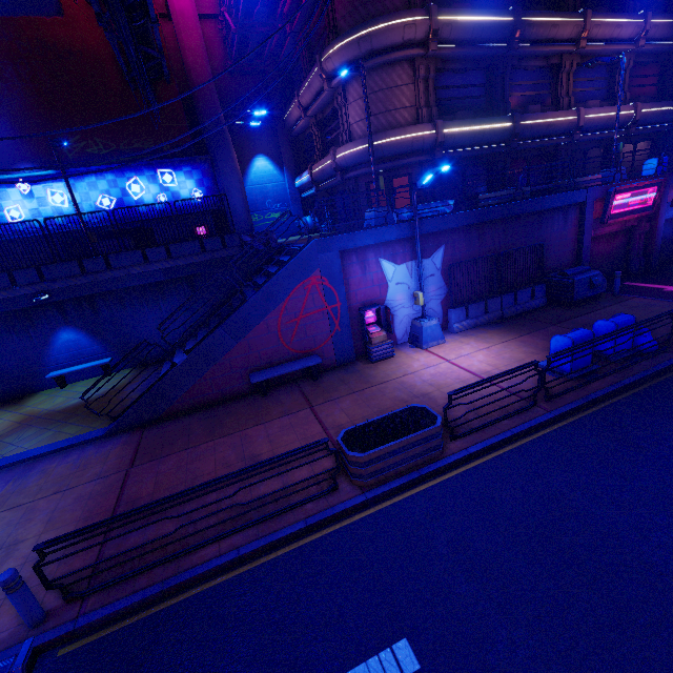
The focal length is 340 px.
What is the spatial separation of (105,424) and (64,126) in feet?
58.1

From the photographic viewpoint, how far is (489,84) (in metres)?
18.8

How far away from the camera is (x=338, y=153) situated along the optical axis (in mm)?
19281

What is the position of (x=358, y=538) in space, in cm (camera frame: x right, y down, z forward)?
(39, 362, 601)

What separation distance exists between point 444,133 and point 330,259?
445 inches

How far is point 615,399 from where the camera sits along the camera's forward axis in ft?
28.0

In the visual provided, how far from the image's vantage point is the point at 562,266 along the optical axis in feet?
52.3

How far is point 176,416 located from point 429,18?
20412 mm

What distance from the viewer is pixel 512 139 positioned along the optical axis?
19.0 meters

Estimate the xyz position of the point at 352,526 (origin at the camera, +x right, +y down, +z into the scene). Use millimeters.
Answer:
(304, 3539, 6273)

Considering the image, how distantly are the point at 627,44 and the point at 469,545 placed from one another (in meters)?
30.1

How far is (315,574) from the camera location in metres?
5.53

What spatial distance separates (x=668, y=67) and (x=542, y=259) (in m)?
21.6

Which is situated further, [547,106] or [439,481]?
[547,106]

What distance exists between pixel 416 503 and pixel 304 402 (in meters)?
4.90

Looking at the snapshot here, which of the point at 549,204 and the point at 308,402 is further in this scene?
the point at 549,204

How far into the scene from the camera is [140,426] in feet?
35.3

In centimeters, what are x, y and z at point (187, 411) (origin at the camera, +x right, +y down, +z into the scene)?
(-495, 250, 1120)

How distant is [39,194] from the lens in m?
18.2

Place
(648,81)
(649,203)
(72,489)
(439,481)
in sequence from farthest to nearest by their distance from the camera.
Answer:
(648,81), (649,203), (72,489), (439,481)

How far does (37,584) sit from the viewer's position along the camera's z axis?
5977mm

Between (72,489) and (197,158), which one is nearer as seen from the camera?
(72,489)

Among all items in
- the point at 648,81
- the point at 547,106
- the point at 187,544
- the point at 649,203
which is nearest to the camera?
the point at 187,544
